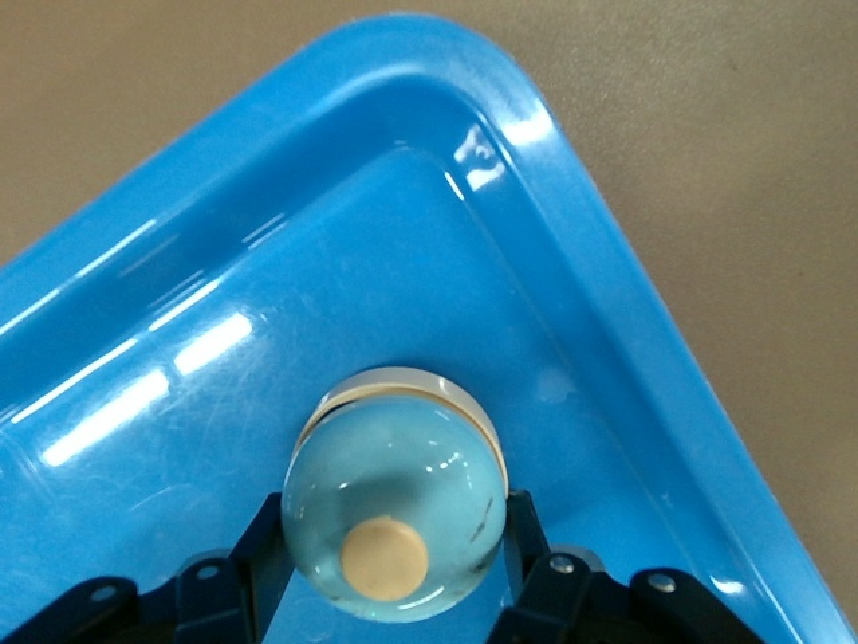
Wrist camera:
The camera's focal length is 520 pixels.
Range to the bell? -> ~4.7 in.
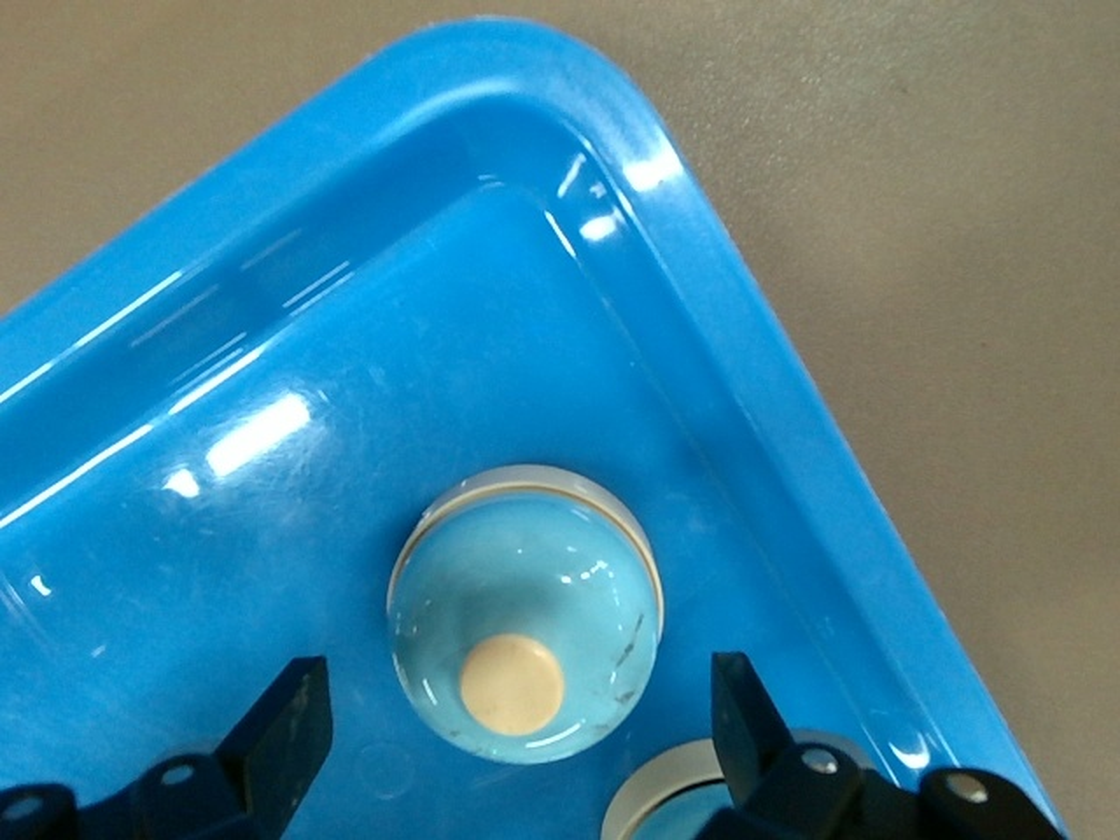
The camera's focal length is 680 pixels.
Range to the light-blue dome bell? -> ~5.2 in.
